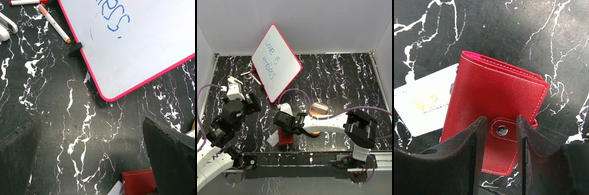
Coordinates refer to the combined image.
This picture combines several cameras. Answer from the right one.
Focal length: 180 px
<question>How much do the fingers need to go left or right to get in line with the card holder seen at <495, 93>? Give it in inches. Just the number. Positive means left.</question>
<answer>0.1</answer>
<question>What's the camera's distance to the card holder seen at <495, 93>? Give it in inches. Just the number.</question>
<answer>5.4</answer>
